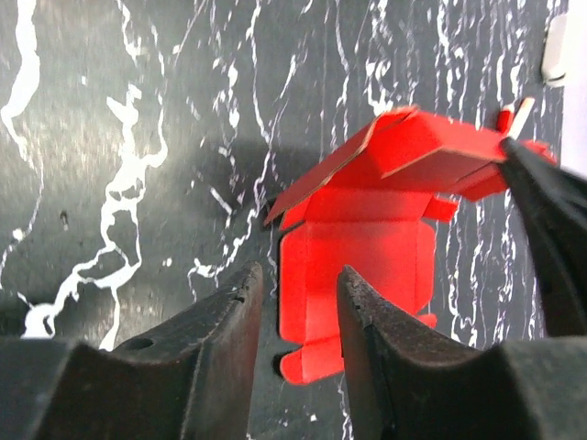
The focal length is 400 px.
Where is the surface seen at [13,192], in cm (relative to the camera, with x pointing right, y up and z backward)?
(-10.3, 1.0, -14.7)

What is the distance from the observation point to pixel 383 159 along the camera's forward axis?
0.177 meters

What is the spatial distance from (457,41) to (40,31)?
0.359 metres

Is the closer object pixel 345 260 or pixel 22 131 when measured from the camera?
pixel 22 131

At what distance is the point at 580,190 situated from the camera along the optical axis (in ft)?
0.700

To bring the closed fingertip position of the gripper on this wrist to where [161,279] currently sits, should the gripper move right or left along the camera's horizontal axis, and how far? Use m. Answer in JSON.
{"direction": "left", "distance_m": 0.063}

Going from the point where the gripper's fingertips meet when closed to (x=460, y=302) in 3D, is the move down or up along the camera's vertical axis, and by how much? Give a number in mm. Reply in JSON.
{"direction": "down", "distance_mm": 67}

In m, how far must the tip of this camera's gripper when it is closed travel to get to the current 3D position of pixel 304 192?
0.060

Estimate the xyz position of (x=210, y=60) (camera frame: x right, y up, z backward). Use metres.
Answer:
(-0.042, 0.080, -0.201)

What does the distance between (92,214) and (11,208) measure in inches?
1.09

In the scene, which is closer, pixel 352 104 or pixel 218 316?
pixel 218 316

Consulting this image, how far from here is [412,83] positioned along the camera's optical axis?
0.329 metres

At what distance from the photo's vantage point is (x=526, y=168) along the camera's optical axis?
0.201m

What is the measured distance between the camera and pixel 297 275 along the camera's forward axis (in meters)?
0.241

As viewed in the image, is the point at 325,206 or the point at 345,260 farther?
the point at 345,260

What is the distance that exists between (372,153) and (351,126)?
10.5 centimetres

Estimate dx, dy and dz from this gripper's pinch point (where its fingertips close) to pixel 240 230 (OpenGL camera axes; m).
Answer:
(-0.030, 0.013, -0.068)

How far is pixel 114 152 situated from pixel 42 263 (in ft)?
0.173

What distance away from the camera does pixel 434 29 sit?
1.153 ft

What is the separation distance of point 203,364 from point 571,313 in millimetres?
184

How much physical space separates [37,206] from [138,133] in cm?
5.1

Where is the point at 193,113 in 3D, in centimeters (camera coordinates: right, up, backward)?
(-4.9, 5.2, -19.5)

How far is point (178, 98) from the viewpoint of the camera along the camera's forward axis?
7.49 inches

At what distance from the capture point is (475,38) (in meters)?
0.410

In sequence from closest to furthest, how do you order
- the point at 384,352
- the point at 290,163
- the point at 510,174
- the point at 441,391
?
the point at 441,391 < the point at 384,352 < the point at 510,174 < the point at 290,163

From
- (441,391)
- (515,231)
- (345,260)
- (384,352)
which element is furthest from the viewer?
(515,231)

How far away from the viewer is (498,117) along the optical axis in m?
0.460
